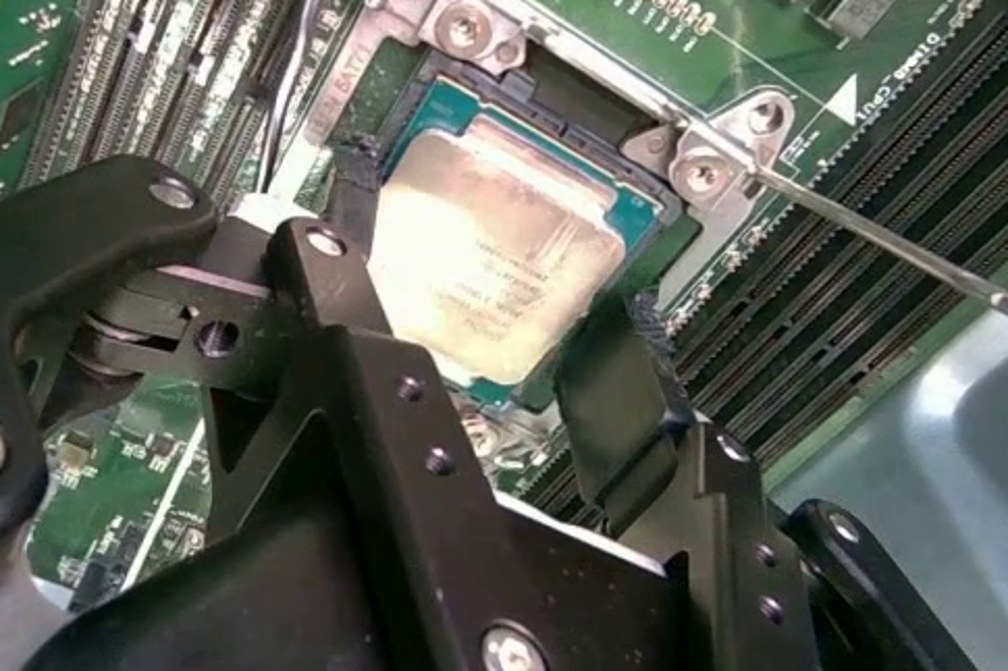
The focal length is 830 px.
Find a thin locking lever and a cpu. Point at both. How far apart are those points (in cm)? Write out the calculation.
Thin locking lever: pixel (923, 256), depth ≈ 10.1 cm
Cpu: pixel (510, 244), depth ≈ 14.3 cm
Offset across the image ≈ 4.7 cm
Depth offset = 14.3 - 10.1 = 4.2 cm
Straight-line distance = sqrt(offset across the image^2 + depth offset^2) = sqrt(4.7^2 + 4.2^2) = 6.3 cm
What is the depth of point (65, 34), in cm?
12.8
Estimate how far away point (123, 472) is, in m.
0.19
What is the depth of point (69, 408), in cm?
9.5
